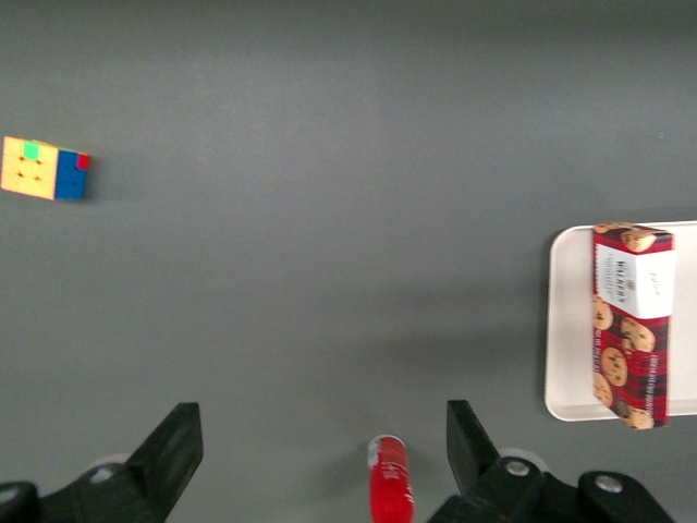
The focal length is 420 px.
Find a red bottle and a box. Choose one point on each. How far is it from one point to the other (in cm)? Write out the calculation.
Red bottle: pixel (390, 489), depth ≈ 46.1 cm
Box: pixel (633, 255), depth ≈ 46.8 cm
Difference across the image ≈ 37.4 cm
Depth difference = 46.8 - 46.1 = 0.7 cm
Total distance = √(difference across the image² + depth difference²) = √(37.4² + 0.7²) = 37.4 cm
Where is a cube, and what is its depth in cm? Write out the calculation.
Location: (39, 169)
Edges: (38, 197), (48, 144)
Apparent span = √((48 - 38)² + (197 - 144)²) = 54 px
Actual span ≈ 5.9 cm
Depth = focal length × actual span / apparent span = 420 × 5.9 / 54 = 45.9 cm
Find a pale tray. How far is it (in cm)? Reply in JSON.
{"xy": [570, 400], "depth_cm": 58.5}
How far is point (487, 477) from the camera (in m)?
0.100
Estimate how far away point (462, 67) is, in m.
0.505
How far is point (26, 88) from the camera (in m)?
0.498
